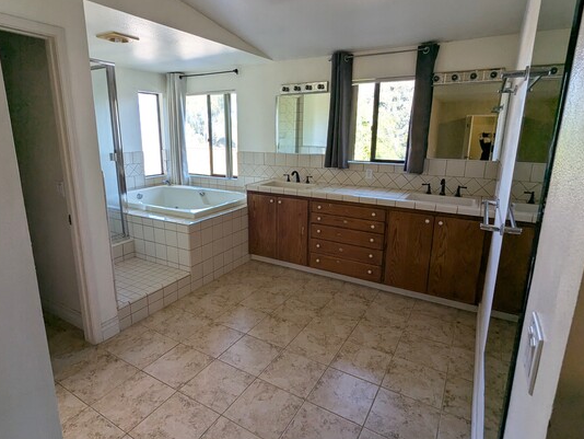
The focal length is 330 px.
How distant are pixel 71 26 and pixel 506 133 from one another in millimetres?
2874

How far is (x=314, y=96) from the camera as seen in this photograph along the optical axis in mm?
3682

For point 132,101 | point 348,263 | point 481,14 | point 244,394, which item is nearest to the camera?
point 244,394

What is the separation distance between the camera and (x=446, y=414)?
1.83m

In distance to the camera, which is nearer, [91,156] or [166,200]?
[91,156]

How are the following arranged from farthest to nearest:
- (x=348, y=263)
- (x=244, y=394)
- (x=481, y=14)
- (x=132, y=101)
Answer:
(x=132, y=101)
(x=348, y=263)
(x=481, y=14)
(x=244, y=394)

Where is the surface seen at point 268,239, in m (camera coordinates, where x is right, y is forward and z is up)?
(-0.27, 3.65, -0.21)

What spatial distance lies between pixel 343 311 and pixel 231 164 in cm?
257

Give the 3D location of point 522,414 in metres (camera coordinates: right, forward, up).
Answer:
(0.49, 0.74, -0.41)

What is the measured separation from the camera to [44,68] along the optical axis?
2.02 metres

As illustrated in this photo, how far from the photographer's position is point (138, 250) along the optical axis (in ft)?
11.2

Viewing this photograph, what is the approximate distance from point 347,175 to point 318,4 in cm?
169

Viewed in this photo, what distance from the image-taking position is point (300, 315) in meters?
2.73

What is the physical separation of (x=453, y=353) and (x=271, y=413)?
4.33 ft

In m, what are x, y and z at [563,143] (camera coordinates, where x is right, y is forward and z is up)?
(0.56, 0.71, 0.16)

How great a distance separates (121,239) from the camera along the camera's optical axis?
3414mm

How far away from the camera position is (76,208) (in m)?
2.03

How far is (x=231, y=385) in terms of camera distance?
197 cm

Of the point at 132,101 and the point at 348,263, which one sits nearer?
the point at 348,263

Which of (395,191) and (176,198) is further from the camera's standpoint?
(176,198)

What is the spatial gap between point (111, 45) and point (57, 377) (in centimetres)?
271

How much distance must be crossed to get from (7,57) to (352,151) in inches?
120

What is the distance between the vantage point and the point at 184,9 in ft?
8.17
